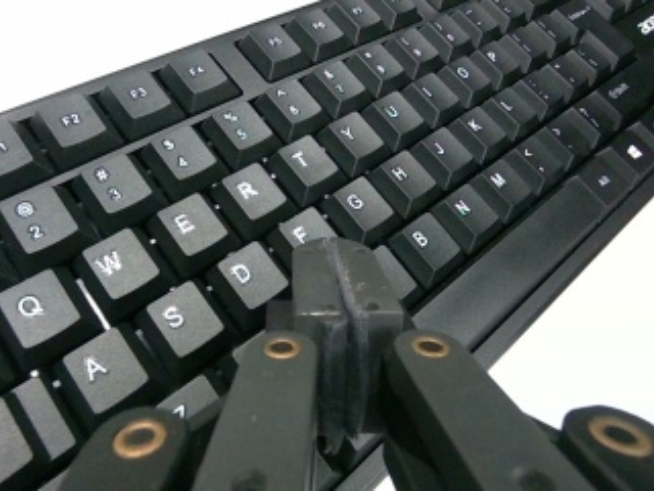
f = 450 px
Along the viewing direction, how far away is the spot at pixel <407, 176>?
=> approximately 0.133 m
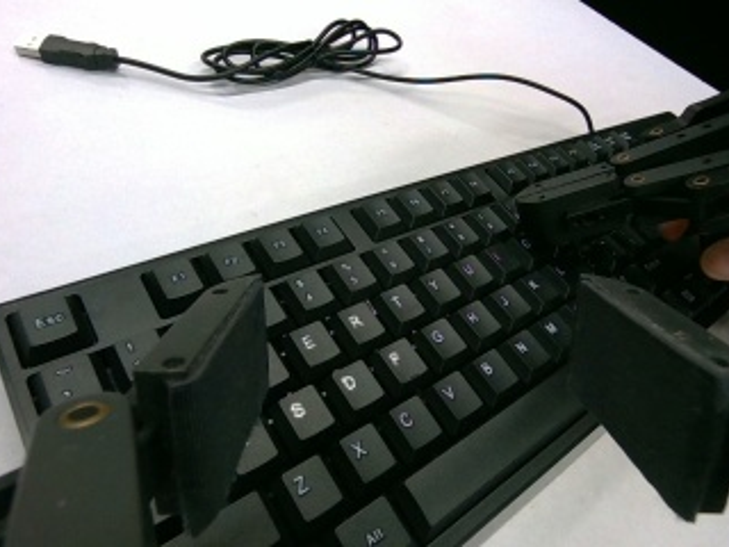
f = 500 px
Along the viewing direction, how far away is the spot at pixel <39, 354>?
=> approximately 0.142 m
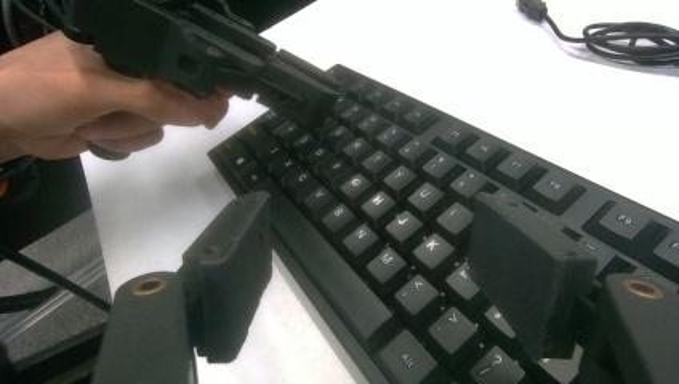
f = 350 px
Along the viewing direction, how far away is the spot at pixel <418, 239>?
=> approximately 0.160 m
